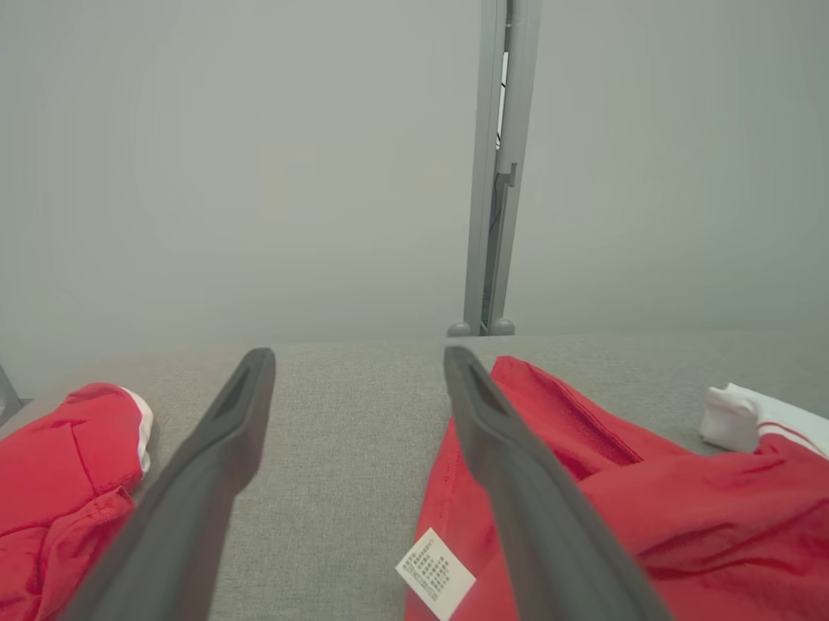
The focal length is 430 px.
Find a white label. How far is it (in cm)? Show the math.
Position in the image: (433, 572)
Edges: (417, 593), (456, 558)
Span in the image = sqrt((456 - 417)**2 + (593 - 558)**2) = 52 px
Physical span ~ 2.3 cm
Distance = focal length * physical span / span in the image = 430 * 2.3 / 52 = 19.0 cm
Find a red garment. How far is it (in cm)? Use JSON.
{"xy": [767, 537], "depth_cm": 18.4}
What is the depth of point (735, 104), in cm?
55.3
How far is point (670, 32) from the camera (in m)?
0.52
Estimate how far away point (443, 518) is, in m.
0.23
